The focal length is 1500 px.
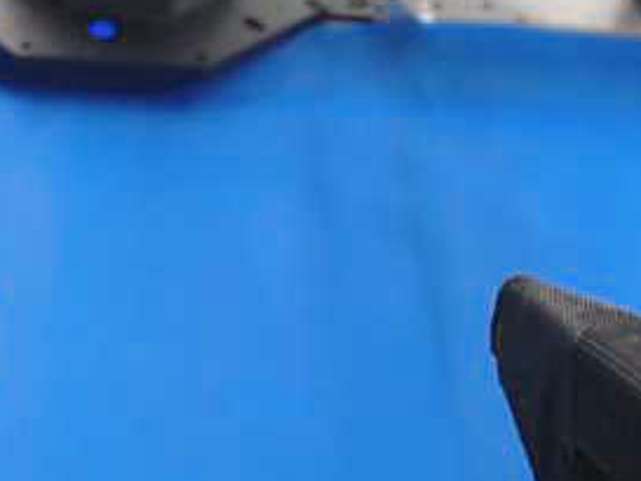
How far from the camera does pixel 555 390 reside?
142 millimetres

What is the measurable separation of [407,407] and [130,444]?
0.104 m

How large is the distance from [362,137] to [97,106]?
0.389 ft

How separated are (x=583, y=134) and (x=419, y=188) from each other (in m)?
0.095

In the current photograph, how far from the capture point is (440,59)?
0.707 metres

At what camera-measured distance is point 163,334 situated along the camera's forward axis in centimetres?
56.2

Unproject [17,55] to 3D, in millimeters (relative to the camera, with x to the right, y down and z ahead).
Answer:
(-132, -81, 644)

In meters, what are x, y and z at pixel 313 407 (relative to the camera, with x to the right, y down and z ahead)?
(-0.003, 0.061, 0.546)

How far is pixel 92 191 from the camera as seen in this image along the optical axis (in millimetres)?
616

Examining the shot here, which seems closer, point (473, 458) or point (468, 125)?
point (473, 458)

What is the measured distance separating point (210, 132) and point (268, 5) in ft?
0.256

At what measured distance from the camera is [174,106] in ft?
2.186

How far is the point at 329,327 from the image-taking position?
1.897 feet

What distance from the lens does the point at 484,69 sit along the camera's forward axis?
70.9cm

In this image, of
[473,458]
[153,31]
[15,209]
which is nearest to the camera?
[473,458]

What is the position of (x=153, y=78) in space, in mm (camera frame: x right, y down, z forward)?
(-74, -72, 662)

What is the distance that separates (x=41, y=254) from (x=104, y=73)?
109 mm

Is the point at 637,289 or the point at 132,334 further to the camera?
the point at 637,289

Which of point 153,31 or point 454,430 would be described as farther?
point 153,31

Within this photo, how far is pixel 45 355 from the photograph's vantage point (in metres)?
0.545

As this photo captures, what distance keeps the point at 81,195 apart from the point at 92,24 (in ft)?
0.308

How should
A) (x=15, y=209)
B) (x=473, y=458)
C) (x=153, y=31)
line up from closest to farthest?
(x=473, y=458), (x=15, y=209), (x=153, y=31)

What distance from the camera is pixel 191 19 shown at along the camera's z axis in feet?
2.228
